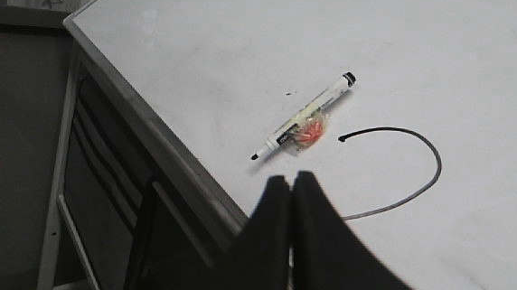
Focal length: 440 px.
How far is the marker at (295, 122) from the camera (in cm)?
45.7
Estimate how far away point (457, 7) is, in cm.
49.4
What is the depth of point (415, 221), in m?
0.36
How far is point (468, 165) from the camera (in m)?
0.37
